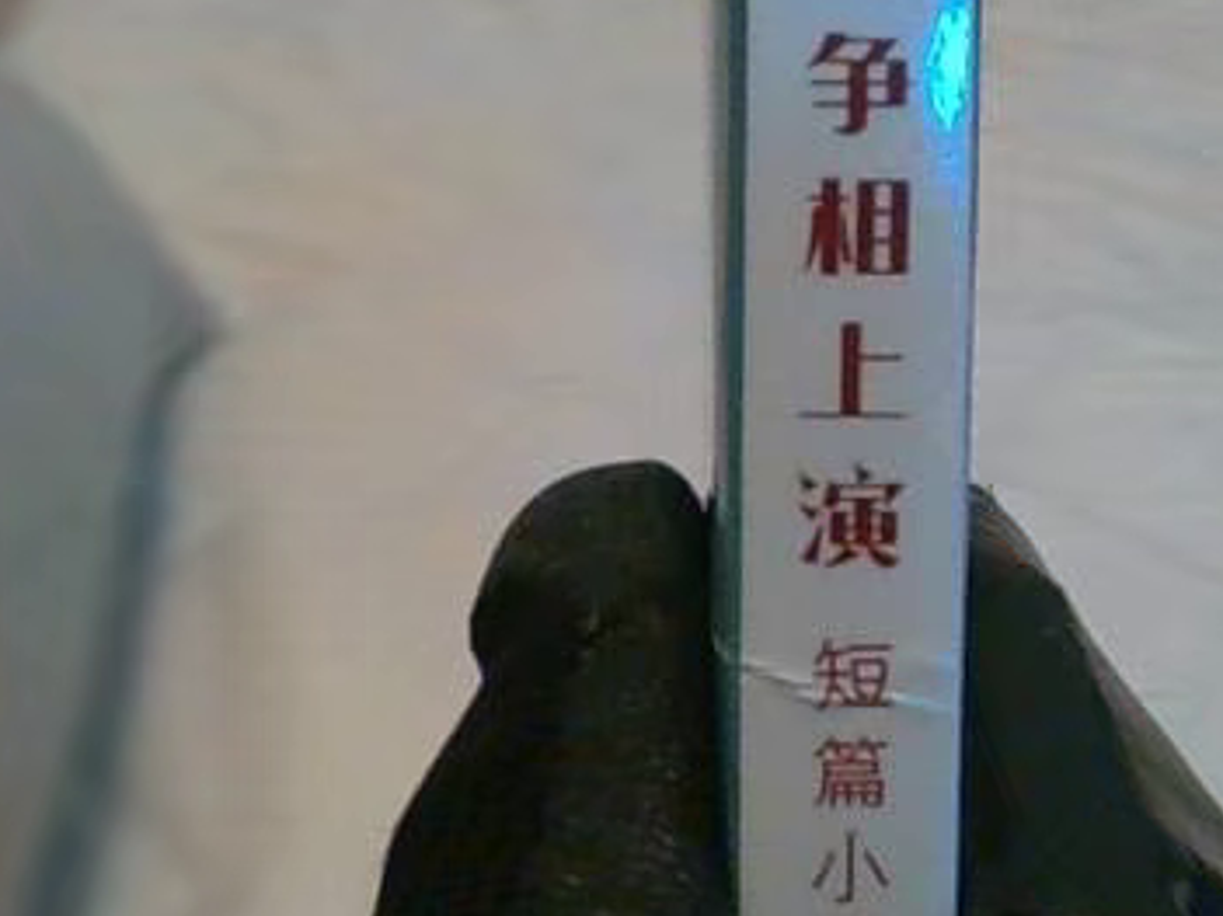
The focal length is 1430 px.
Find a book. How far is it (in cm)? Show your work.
Pixel: (844, 433)
Endpoints: (719, 428), (970, 428)
Size in pixels = 970 − 719 = 251 px
Physical size ≈ 1.1 cm
Distance = focal length × physical size ÷ size in pixels = 1430 × 1.1 ÷ 251 = 6.3 cm
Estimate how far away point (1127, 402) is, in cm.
46.6
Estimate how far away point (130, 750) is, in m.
0.366
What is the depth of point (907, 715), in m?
0.062
